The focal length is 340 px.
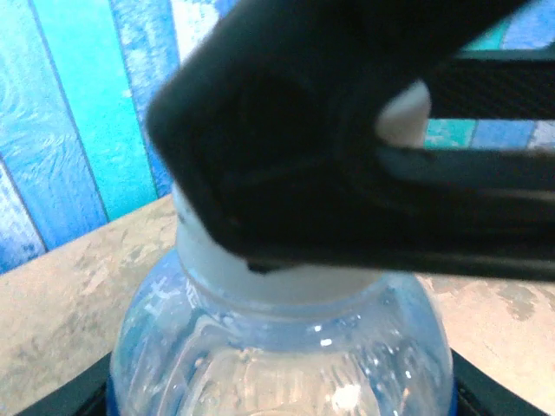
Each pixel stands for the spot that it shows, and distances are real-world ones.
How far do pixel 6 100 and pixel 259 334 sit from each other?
491 millimetres

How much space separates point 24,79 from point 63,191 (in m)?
0.152

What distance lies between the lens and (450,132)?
60.4 cm

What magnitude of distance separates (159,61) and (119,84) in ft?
0.255

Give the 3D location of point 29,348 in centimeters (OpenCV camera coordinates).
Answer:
(-25.9, 14.5, 34.6)

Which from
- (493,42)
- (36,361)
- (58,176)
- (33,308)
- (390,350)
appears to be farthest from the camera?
(493,42)

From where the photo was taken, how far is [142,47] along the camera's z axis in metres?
0.506

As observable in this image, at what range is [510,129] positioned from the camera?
0.541m

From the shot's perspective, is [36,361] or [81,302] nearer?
[36,361]

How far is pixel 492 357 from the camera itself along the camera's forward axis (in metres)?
0.336

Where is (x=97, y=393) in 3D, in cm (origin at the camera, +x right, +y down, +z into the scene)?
(-3.2, 3.3, 5.9)

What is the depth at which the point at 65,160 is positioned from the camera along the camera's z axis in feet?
1.549

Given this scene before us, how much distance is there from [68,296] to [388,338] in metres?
0.445

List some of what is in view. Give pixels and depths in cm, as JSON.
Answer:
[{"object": "blue label", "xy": [287, 347], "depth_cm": 6.5}]

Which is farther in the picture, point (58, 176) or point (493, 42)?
point (493, 42)

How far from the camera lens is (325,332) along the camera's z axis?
0.067 meters

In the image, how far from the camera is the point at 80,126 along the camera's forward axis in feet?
1.552

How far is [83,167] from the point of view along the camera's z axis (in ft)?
1.623
